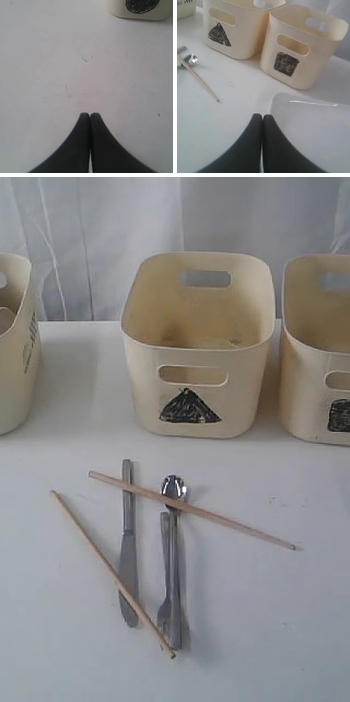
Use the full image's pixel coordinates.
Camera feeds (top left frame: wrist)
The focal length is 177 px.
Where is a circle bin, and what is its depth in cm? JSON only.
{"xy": [140, 7], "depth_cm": 37.5}
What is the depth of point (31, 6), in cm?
42.3
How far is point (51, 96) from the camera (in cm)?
25.8
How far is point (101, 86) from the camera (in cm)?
27.5
